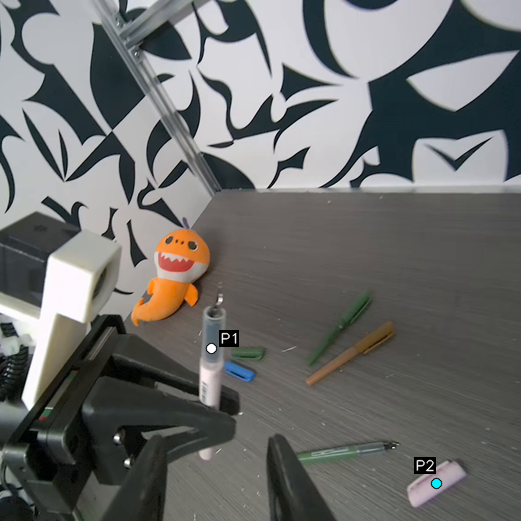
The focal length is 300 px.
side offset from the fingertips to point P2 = Right by 8.6 in
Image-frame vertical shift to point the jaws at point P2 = Down
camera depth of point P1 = 5.8 in
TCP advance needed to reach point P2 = 4.6 in
